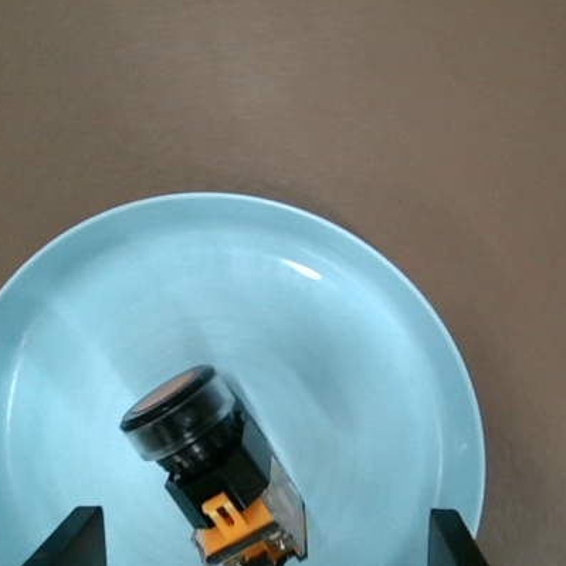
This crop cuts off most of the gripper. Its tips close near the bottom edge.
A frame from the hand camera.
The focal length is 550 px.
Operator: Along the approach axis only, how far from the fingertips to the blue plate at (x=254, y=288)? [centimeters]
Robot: About 3.9 cm
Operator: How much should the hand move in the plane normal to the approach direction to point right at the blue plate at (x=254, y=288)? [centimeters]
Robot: 0.6 cm left; 7.4 cm up
